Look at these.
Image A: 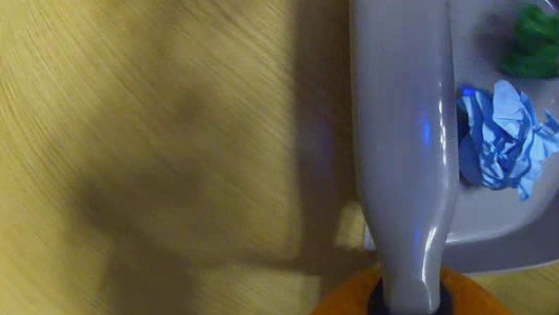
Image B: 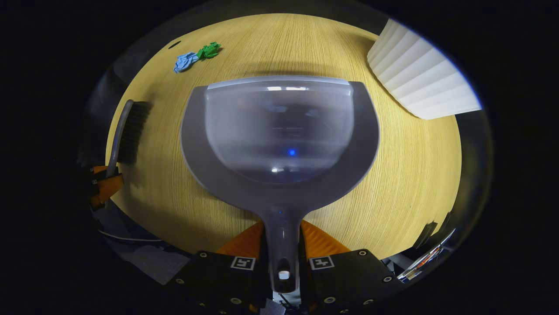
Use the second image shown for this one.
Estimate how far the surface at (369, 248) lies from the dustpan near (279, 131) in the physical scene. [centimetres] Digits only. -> 24.7
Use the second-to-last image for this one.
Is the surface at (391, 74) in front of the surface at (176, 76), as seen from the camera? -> Yes.
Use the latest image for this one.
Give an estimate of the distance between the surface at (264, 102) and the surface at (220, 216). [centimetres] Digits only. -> 17.6
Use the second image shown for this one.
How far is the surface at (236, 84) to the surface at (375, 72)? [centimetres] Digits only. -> 22.1
